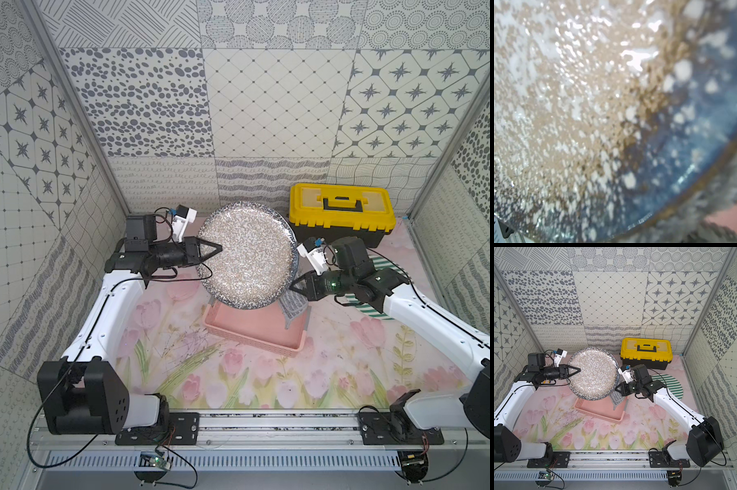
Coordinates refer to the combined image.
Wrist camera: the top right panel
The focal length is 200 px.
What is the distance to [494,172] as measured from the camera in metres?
0.136

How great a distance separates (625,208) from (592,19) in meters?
0.066

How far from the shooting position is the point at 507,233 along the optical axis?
42.2cm

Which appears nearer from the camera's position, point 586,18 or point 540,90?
point 586,18

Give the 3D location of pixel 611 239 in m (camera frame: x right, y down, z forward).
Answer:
(-0.001, 0.040, 0.074)

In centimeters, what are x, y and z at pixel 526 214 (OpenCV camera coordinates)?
(-5.2, 5.0, 11.8)

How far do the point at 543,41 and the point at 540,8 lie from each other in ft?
0.037

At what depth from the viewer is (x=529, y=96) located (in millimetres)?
95

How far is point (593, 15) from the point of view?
6.6cm

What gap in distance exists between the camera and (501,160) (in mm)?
131

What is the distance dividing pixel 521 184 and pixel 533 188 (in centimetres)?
1.1

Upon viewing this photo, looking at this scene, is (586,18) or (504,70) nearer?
(586,18)

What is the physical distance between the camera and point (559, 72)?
7.8 centimetres

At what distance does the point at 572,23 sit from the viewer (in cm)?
6.7

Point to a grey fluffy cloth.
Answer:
(705, 227)

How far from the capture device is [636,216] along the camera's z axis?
0.248 ft
